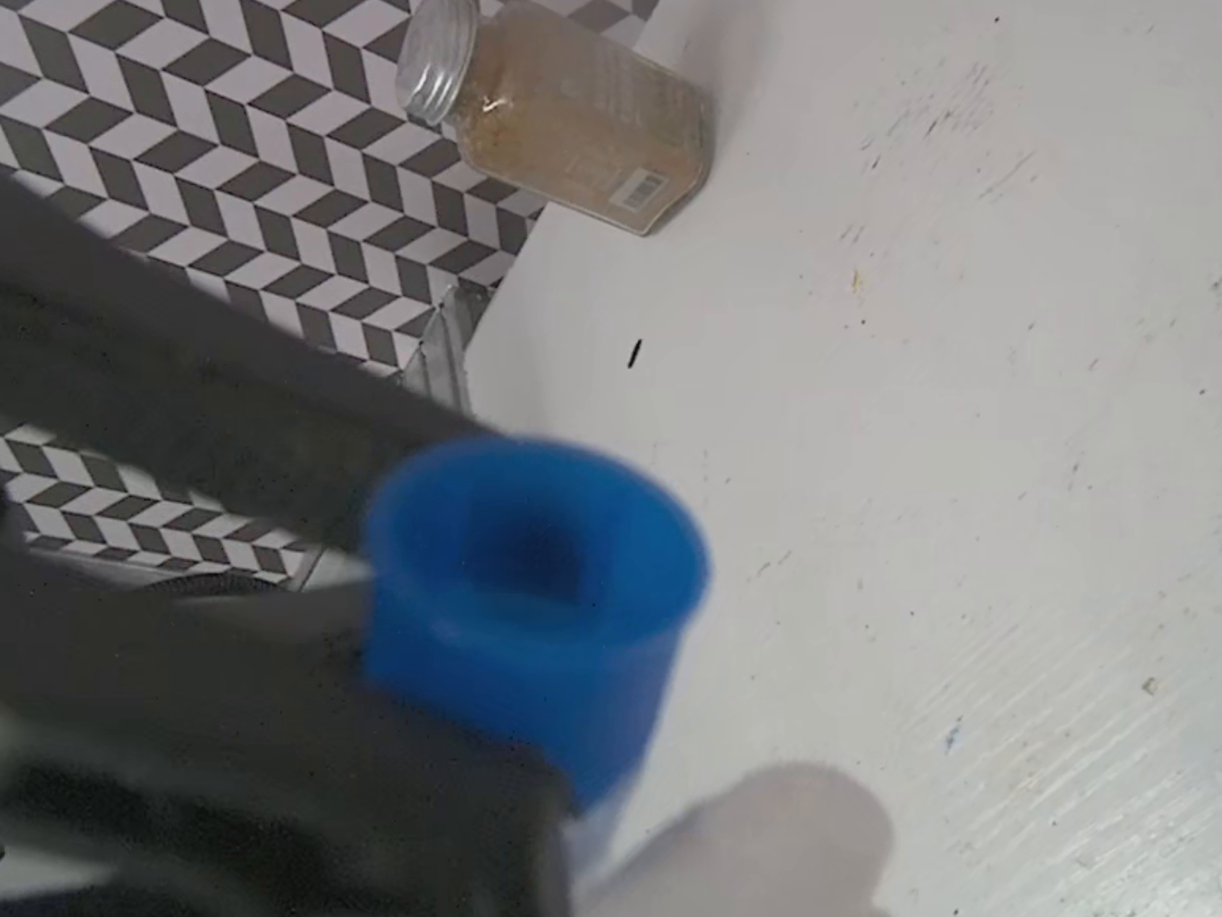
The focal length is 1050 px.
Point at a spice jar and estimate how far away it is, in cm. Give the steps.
Pixel: (561, 119)
Edge pixels: (403, 40), (704, 180)
Size in pixels = √((704 − 403)² + (180 − 40)²) = 332 px
Real size ≈ 12.4 cm
Distance = focal length × real size / size in pixels = 1050 × 12.4 / 332 = 39.2 cm
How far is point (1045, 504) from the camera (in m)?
0.258
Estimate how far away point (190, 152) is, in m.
0.553
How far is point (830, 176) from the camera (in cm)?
35.7
